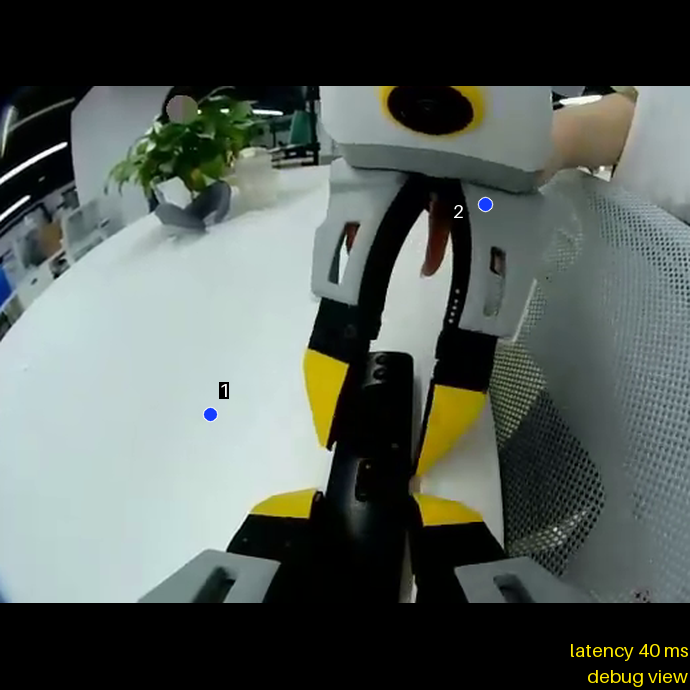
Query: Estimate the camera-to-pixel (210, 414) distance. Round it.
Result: Roughly 17 centimetres.
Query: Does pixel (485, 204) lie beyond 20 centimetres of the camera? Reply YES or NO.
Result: NO
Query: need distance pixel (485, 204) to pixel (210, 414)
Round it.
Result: They're about 19 centimetres apart.
